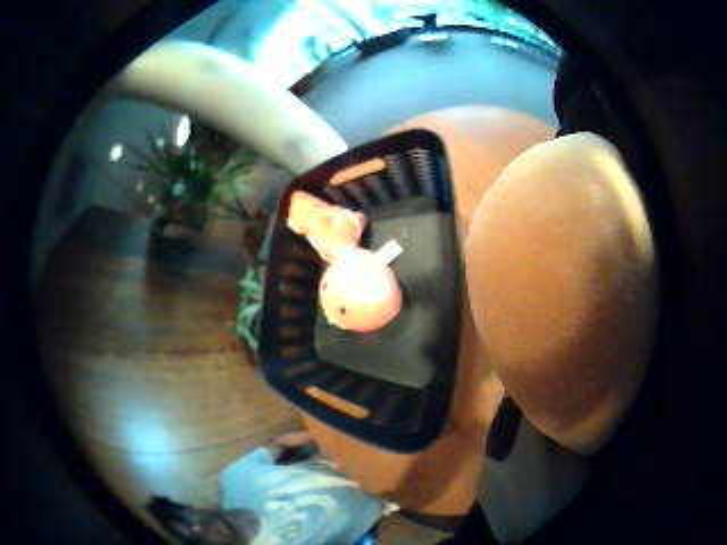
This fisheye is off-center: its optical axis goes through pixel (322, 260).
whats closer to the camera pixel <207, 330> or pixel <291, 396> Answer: Of pixel <207, 330> and pixel <291, 396>, the lower depth value goes to pixel <291, 396>.
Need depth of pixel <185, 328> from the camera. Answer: From the viewpoint of this photo, pixel <185, 328> is 96.5cm away.
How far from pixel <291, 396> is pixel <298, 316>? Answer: In the real scene, pixel <298, 316> and pixel <291, 396> are separated by 15.9cm, point to point.
